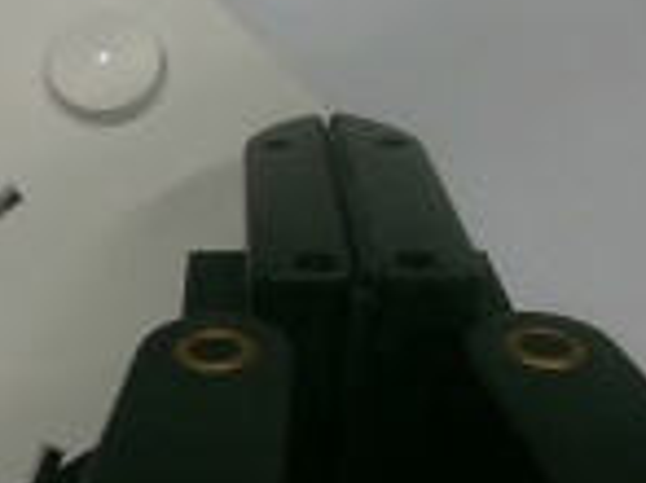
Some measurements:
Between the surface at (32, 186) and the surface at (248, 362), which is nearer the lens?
the surface at (248, 362)
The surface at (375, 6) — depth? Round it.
about 0.16 meters
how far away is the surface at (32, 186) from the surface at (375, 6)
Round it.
about 0.07 meters
